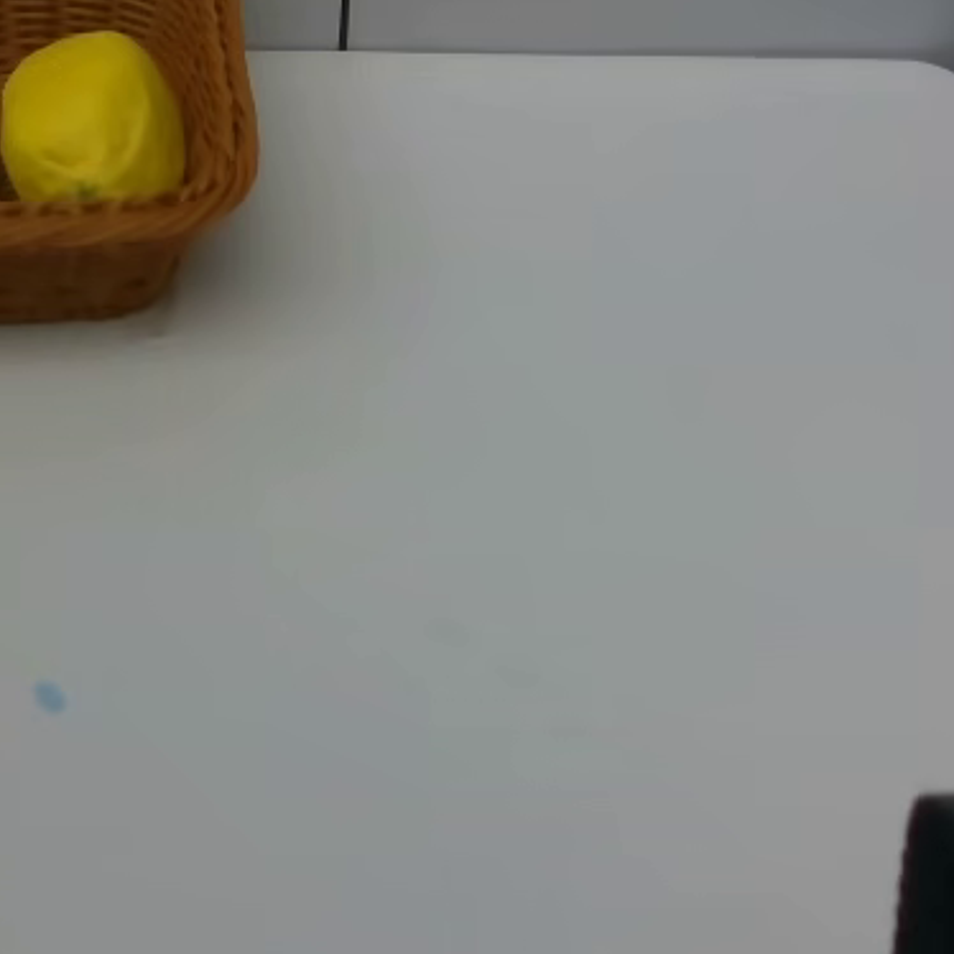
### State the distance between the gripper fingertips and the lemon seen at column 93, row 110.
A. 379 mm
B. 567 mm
A

